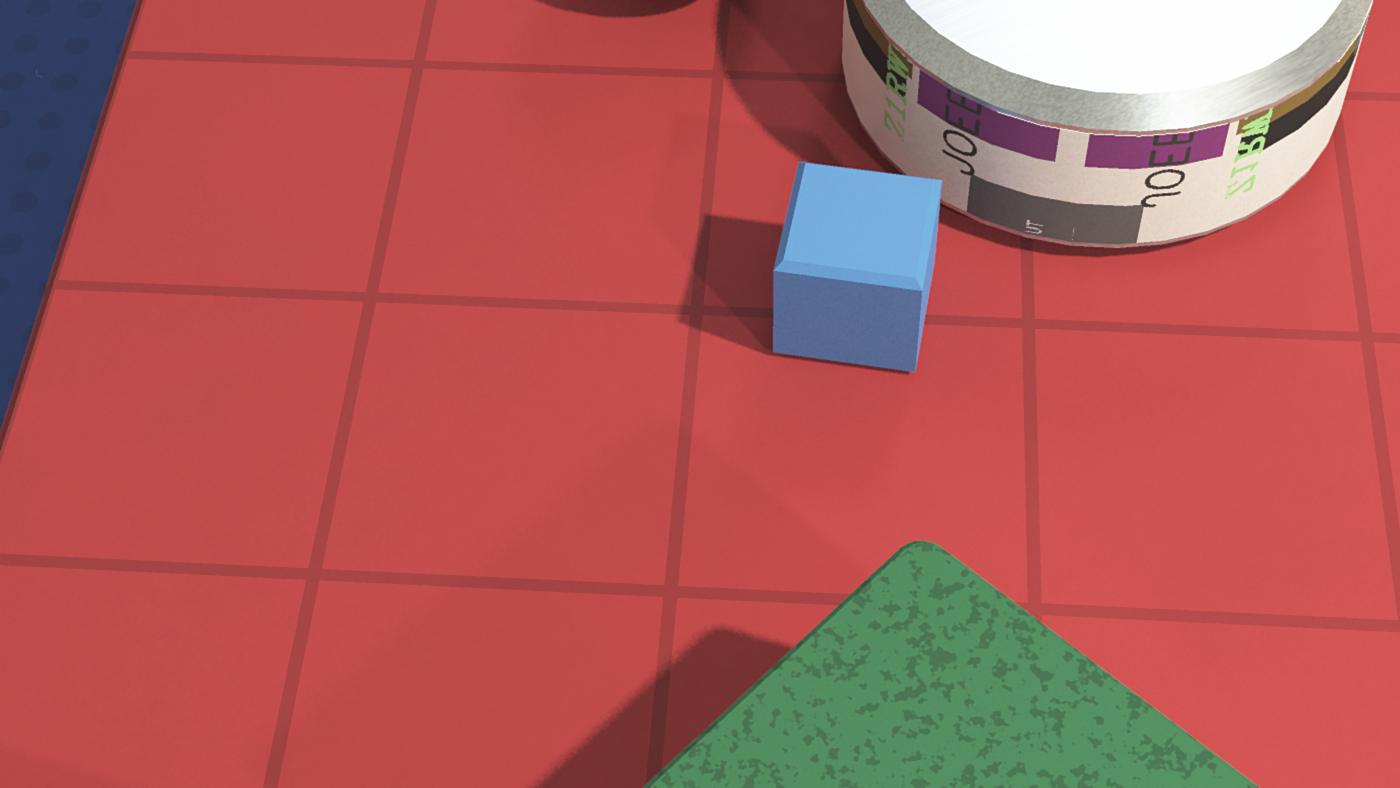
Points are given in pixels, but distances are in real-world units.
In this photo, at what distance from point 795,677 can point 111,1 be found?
3.974 feet

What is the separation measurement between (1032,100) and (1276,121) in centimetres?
3.9

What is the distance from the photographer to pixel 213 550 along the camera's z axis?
1.091 feet

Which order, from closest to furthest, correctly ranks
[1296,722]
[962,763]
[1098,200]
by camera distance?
[962,763] < [1296,722] < [1098,200]

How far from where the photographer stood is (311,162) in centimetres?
37.9

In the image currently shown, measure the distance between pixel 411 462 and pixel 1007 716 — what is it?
11.2 centimetres

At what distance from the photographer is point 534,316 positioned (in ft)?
1.174

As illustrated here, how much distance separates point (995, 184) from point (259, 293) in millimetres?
120

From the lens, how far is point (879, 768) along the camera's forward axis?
0.266m

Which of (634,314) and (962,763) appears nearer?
(962,763)

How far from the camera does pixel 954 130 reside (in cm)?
35.0

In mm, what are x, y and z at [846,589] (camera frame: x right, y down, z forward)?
(21, 29, 326)

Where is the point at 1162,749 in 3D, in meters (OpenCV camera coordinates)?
(0.055, 0.043, 0.267)

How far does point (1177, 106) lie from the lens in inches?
13.24

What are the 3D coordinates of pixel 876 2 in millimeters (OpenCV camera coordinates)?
(28, -62, 353)

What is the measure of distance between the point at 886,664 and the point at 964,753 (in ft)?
0.049

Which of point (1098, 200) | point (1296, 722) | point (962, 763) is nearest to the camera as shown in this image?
point (962, 763)

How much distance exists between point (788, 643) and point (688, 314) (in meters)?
0.063

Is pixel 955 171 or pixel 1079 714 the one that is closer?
pixel 1079 714

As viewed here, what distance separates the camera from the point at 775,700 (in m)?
0.272

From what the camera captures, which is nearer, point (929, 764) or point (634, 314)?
point (929, 764)

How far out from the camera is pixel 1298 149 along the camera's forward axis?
0.356m

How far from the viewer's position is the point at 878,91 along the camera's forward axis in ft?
1.189
